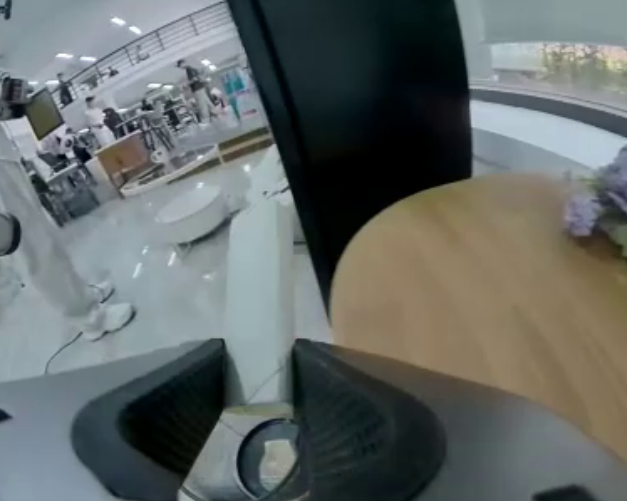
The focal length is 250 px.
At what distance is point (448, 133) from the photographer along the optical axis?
44.8 centimetres

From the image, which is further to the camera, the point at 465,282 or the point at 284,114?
the point at 284,114

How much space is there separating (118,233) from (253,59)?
7.014 ft

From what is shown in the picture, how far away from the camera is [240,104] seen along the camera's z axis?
9.249 ft

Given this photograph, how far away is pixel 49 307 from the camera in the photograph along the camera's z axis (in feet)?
3.573

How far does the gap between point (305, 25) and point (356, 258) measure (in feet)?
1.146

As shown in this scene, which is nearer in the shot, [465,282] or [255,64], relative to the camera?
[465,282]

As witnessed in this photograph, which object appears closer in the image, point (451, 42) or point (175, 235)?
point (451, 42)

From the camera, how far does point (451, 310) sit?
211 millimetres

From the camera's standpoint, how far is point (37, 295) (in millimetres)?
1224

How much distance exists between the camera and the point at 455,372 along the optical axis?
171mm

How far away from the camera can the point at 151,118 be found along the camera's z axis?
3016 mm

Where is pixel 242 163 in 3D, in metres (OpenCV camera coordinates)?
(-0.753, -0.944, 2.553)

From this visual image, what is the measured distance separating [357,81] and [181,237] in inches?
46.95

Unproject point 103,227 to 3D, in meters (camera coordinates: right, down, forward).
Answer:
(-2.121, -0.196, 2.025)

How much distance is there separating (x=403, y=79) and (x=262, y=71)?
0.238m

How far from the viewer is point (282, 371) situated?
106 mm
